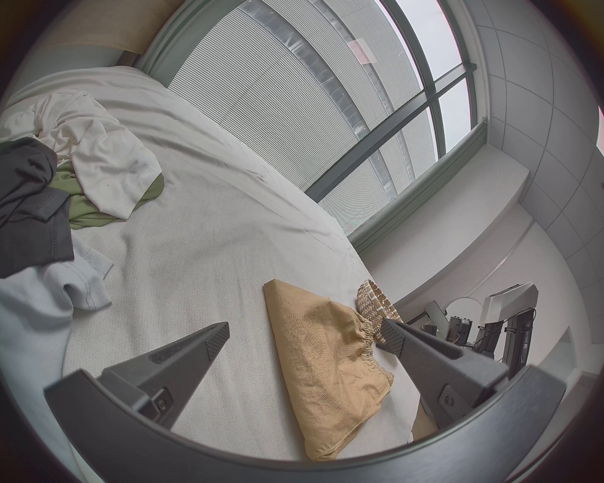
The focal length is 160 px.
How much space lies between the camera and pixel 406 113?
1.035 metres

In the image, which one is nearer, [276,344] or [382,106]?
[276,344]

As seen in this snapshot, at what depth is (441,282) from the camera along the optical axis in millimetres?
1687

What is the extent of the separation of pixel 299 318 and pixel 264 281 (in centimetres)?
9.7

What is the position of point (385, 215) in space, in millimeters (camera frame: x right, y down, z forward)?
(917, -297, 1675)

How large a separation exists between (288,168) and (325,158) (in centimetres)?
33.5

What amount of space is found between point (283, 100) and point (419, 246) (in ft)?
6.434

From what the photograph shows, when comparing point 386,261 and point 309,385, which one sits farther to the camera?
point 386,261

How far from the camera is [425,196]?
1.652 m

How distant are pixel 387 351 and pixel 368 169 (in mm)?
1408

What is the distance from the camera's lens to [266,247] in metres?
0.355

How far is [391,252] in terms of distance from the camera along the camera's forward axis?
1.847 m

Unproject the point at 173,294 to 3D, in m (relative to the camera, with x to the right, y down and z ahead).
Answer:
(-0.145, 0.059, 0.149)

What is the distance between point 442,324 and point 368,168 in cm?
201.8

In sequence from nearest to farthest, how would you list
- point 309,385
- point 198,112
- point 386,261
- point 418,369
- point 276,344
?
point 418,369, point 309,385, point 276,344, point 198,112, point 386,261

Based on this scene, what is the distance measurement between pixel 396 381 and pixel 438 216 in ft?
6.478

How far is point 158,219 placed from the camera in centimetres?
18.3

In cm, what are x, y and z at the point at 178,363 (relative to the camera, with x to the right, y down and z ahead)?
(-4.6, 4.5, 4.3)

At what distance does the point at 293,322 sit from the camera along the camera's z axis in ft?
0.690

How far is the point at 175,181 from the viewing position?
0.247 m

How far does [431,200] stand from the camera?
169.8 cm

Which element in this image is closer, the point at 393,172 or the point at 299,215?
the point at 299,215

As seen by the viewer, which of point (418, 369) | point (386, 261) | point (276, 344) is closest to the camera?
point (418, 369)
